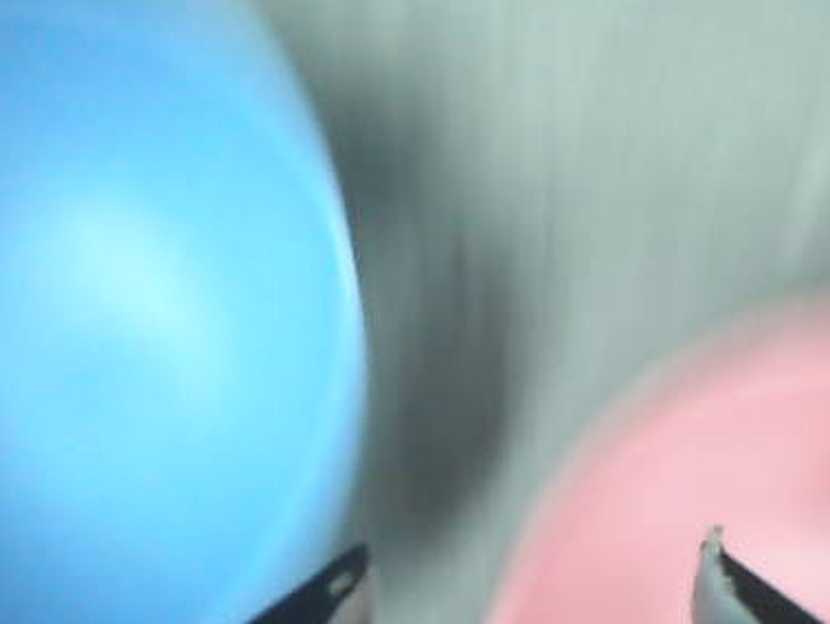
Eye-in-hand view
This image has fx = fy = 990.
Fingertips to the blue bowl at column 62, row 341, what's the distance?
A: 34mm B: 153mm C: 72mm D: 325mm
B: 153mm
